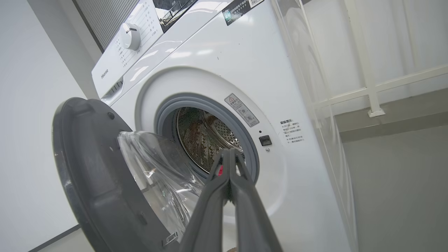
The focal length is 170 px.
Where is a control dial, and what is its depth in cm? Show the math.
Position in the image: (130, 36)
Endpoints: (120, 36), (140, 36)
Apparent size = 140 - 120 = 20 px
Physical size ~ 4.3 cm
Distance = focal length * physical size / apparent size = 170 * 4.3 / 20 = 36.5 cm
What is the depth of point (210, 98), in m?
0.388
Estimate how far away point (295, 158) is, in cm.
33.7
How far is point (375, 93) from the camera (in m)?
0.983
